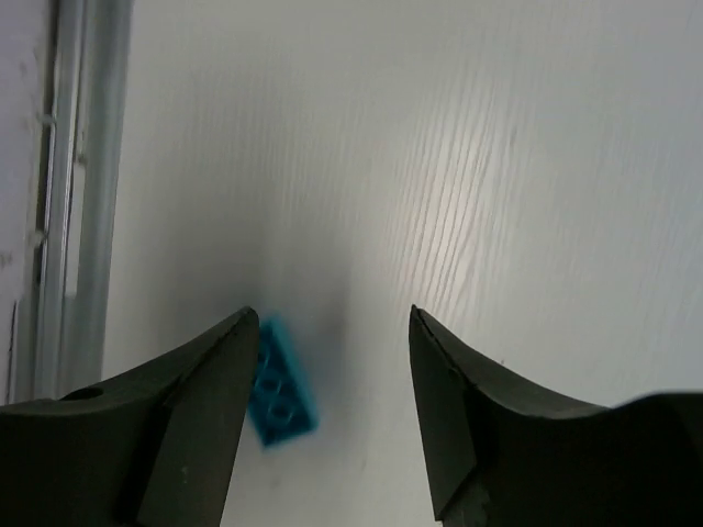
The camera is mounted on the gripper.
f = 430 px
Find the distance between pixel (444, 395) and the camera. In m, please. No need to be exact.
I'd say 0.10 m.

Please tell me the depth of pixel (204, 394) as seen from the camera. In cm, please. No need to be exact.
Close to 9 cm.

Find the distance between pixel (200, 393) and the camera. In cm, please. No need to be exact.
About 9 cm.

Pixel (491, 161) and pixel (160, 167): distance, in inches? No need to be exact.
Estimated: 7 in.

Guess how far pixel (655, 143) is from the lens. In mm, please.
Its depth is about 232 mm.

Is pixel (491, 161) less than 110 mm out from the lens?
No

